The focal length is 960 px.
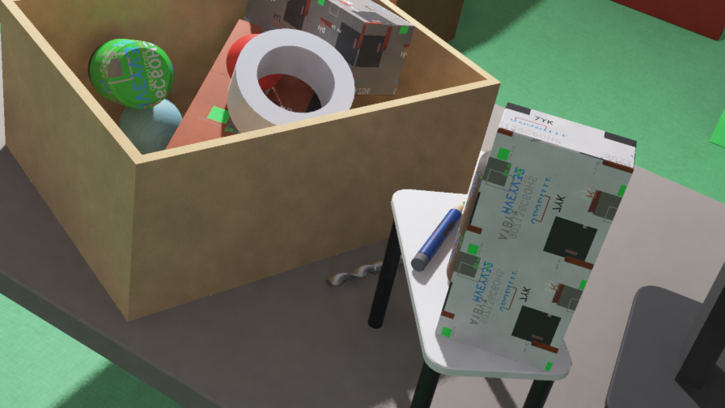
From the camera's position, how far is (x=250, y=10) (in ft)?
3.523

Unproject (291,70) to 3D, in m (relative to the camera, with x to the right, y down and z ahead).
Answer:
(-0.071, -0.133, 0.962)

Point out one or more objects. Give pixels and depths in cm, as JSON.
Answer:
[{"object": "box", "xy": [535, 234], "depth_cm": 62.9}, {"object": "jar", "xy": [131, 73], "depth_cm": 93.1}, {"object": "marker", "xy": [437, 238], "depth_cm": 77.2}]

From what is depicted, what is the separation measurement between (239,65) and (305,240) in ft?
0.584

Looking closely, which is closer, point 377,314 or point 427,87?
point 377,314

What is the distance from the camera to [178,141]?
3.160ft

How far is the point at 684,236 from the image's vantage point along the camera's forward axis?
112.2 cm

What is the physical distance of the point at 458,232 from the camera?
2.390 feet

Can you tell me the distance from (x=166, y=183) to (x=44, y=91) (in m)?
0.189

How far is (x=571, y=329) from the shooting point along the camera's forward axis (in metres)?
0.952

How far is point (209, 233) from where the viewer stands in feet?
2.783

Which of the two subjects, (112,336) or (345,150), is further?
(345,150)

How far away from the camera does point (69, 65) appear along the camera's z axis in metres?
1.008

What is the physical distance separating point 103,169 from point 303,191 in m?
0.183

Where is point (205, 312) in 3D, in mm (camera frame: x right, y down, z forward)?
(-143, 99, 878)

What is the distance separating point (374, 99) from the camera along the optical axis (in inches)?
44.84

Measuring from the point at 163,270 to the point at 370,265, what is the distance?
8.49 inches

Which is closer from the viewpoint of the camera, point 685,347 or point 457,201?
point 457,201
